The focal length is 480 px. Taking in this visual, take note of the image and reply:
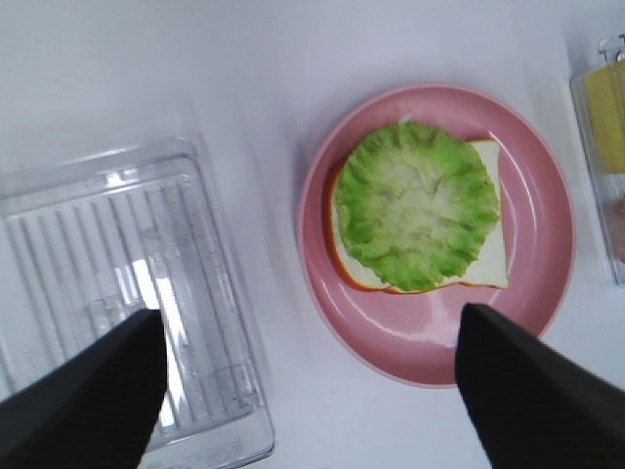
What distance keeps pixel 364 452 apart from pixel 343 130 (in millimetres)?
235

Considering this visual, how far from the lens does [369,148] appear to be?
32.6 cm

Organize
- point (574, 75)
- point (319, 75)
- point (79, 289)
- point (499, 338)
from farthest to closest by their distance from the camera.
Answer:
point (574, 75) > point (319, 75) > point (79, 289) > point (499, 338)

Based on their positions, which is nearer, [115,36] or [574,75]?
[115,36]

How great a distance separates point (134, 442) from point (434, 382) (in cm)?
28.0

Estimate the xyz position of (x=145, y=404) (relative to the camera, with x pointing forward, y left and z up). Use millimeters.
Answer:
(105, 36, -41)

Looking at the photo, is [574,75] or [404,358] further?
[574,75]

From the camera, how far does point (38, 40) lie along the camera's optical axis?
12.17 inches

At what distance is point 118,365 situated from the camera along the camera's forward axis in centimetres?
9.2

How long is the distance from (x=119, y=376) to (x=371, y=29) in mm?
322

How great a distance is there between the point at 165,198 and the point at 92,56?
10.3 cm

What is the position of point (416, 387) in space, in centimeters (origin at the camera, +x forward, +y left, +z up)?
(36.6, -8.0, -13.2)

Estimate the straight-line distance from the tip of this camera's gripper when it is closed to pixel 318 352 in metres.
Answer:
0.24

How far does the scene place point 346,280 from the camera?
34.2 centimetres

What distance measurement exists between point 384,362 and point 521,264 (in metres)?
0.13

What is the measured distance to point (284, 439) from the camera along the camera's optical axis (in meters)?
0.35

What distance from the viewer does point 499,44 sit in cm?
37.9

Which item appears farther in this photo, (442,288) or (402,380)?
(442,288)

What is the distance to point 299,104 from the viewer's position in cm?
34.6

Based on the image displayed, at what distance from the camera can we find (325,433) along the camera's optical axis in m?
0.35

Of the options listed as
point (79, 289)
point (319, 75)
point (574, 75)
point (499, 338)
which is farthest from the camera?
point (574, 75)

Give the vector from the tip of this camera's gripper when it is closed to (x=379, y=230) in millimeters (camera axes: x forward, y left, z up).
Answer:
(209, -47, 20)

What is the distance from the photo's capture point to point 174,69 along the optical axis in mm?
328

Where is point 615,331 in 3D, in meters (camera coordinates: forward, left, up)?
(0.404, -0.253, -0.098)

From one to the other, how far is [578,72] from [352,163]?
0.22 metres

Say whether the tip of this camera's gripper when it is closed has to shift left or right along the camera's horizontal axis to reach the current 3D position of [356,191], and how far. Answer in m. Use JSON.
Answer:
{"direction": "right", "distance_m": 0.031}

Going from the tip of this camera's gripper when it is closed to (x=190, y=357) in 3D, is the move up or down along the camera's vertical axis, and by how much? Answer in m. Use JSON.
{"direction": "down", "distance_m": 0.067}
